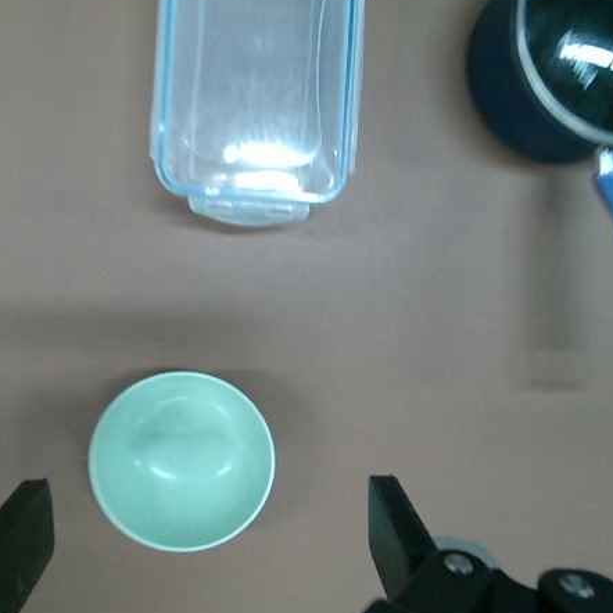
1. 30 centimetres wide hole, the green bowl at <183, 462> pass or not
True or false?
true
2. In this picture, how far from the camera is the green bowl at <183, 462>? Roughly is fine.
Looks like 44 centimetres.
